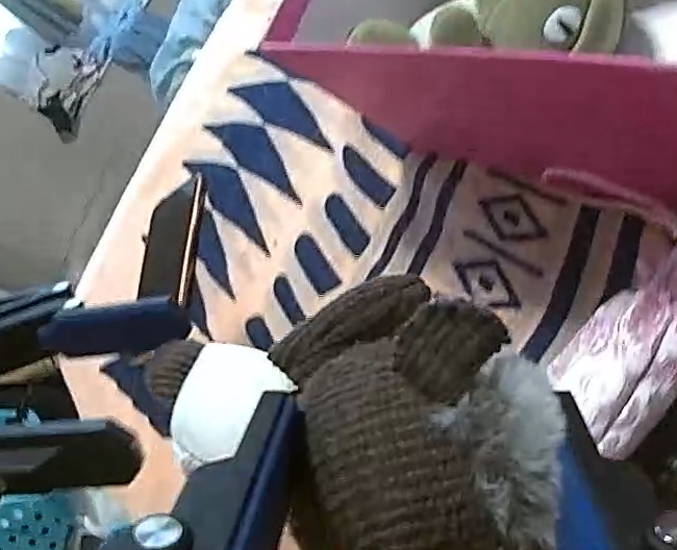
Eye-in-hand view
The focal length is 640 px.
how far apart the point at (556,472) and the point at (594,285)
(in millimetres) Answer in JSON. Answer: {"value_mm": 152}
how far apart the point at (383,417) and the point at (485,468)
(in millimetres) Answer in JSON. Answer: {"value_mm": 19}
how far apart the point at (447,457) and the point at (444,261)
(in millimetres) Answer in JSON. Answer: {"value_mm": 201}
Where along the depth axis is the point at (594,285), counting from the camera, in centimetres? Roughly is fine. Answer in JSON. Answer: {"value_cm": 23}
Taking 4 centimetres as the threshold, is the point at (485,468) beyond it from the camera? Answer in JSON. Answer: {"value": true}
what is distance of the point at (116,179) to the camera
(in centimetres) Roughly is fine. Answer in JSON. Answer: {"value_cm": 215}
